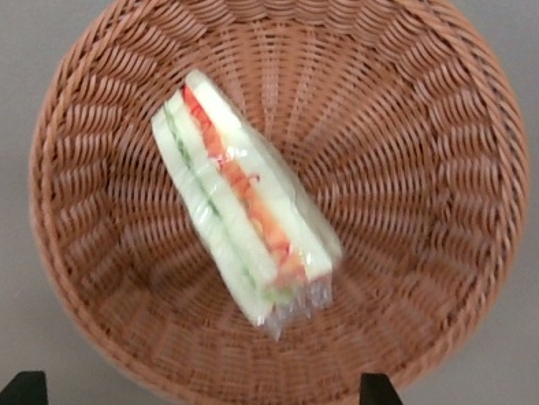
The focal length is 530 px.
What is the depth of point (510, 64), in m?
0.341
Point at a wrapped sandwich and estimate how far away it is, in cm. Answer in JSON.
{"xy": [244, 200], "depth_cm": 26.2}
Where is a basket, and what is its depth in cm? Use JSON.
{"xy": [406, 149], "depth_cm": 34.5}
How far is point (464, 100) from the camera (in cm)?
30.6
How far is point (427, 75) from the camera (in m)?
0.316
